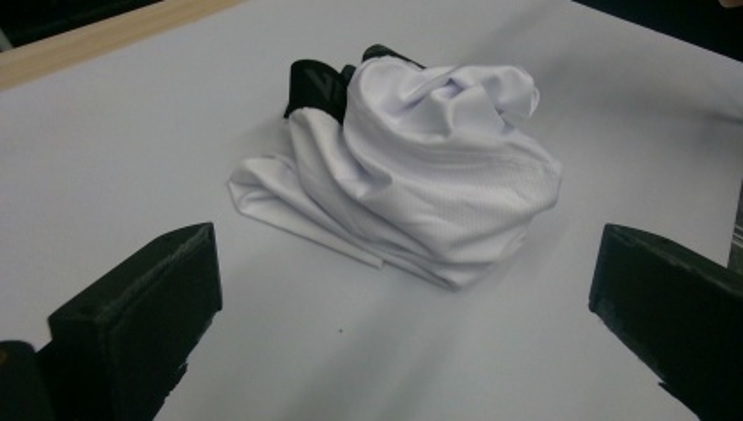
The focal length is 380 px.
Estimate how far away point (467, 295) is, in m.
0.234
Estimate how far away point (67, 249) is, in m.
0.225
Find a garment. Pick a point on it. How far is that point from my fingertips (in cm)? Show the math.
Where the fingertips would meet: at (404, 235), depth ≈ 11.4 cm
Garment: at (421, 176), depth ≈ 21.6 cm
Forward = object depth - fingertip depth = 21.6 - 11.4 = 10.2 cm
Right of the fingertips ≈ 1.9 cm
Down from the fingertips ≈ -2.7 cm
Straight-line distance = sqrt(forward^2 + right^2 + down^2) = sqrt(10.2^2 + 1.9^2 + (-2.7)^2) = 10.7 cm
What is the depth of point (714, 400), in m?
0.064
